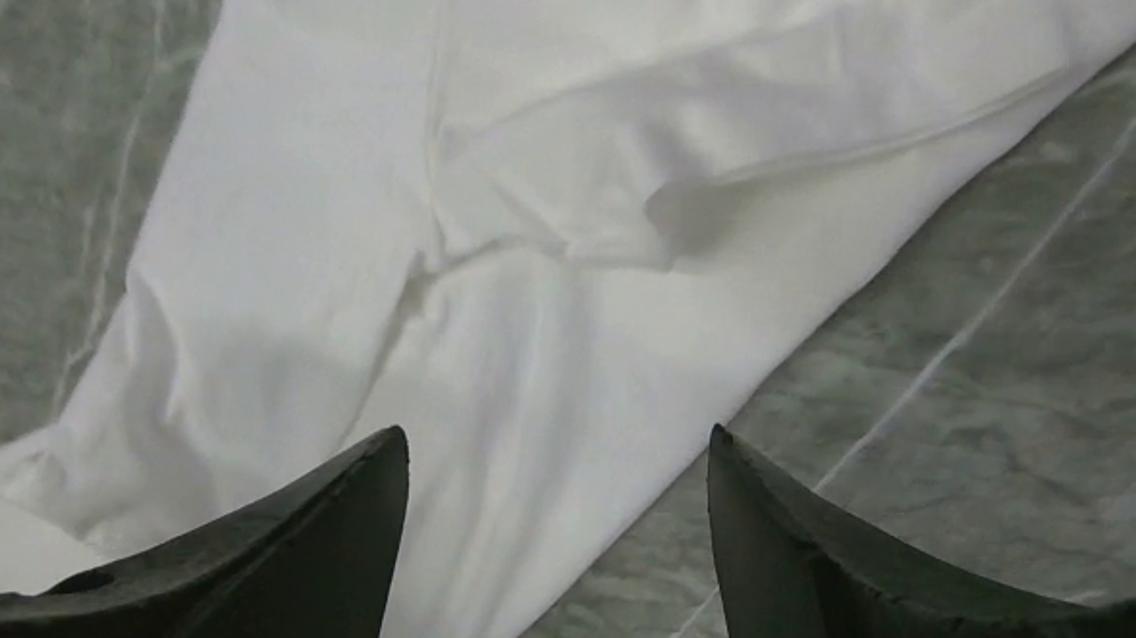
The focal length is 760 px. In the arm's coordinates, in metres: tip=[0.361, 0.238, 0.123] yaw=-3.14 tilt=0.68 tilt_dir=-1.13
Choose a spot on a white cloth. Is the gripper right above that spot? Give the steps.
White cloth: pixel (452, 212)
Spot straight below the gripper: (676, 328)
Offset right in the picture ≈ -0.079 m
Offset up in the picture ≈ 0.035 m
Picture right, in the arm's axes = (cos(yaw), sin(yaw)) = (cos(-3.14), sin(-3.14)) = (-1.000, -0.002)
Picture up, in the arm's axes = (-sin(yaw), cos(yaw)) = (0.002, -1.000)
Move = offset right · picture right + offset up · picture up = -0.079 · (-1.000, -0.002) + 0.035 · (0.002, -1.000) = (0.079, -0.035) m
Target = tip + move = (0.361, 0.238) + (0.079, -0.035) = (0.440, 0.203) m
Distance to move = √(0.079² + (-0.035)²) = 0.086 m
Lined up (within 0.02 m)? 0.086 ≥ 0.02, so no
